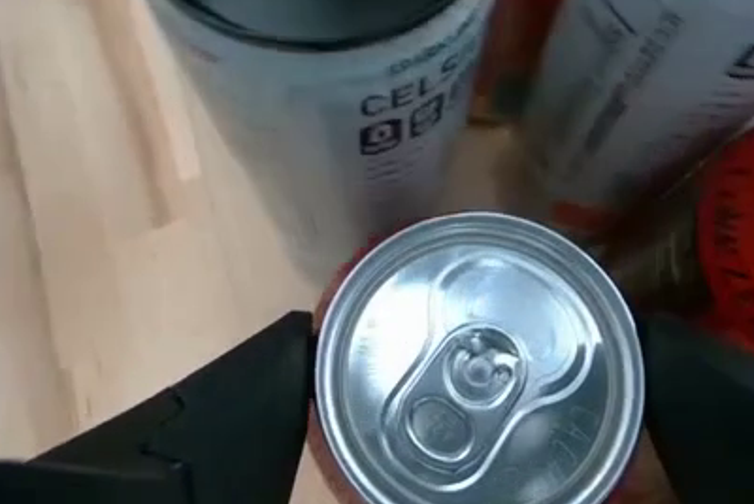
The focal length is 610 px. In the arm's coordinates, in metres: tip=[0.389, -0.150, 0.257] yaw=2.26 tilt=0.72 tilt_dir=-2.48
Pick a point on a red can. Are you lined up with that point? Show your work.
Red can: at (474, 380)
Going straight down, the gripper lands at: (480, 331)
Gap right in the image ≈ -0.002 m
Gap up in the image ≈ -0.009 m
Image right, in the arm's axes = (cos(yaw), sin(yaw)) = (cos(2.26), sin(2.26)) = (-0.636, 0.772)
Image up, in the arm's axes = (-sin(yaw), cos(yaw)) = (-0.772, -0.636)
Move = gap right × image right + gap up × image up = -0.002 × (-0.636, 0.772) + (-0.009) × (-0.772, -0.636) = (0.008, 0.004) m
Goal = tip + move = (0.389, -0.150) + (0.008, 0.004) = (0.397, -0.146) m
Length of the move = √(0.008² + 0.004²) = 0.009 m
Lined up (within 0.02 m)? 0.009 < 0.02, so yes
